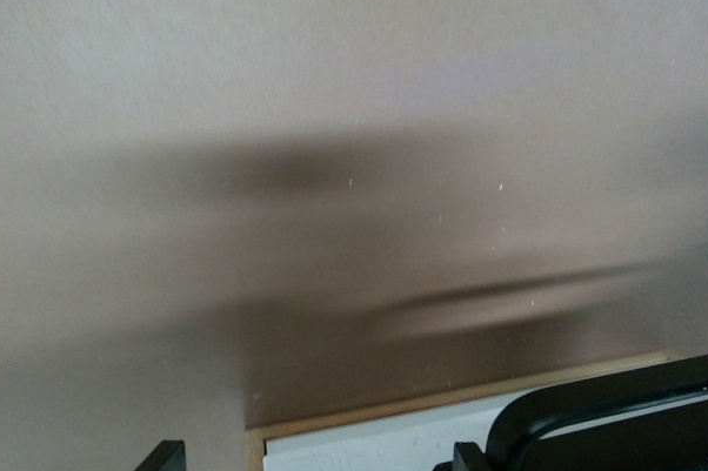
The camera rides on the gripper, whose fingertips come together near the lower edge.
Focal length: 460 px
Q1. Measure how far the handle seen at column 612, row 397 is from the gripper's fingertips. Give it in mm.
A1. 124

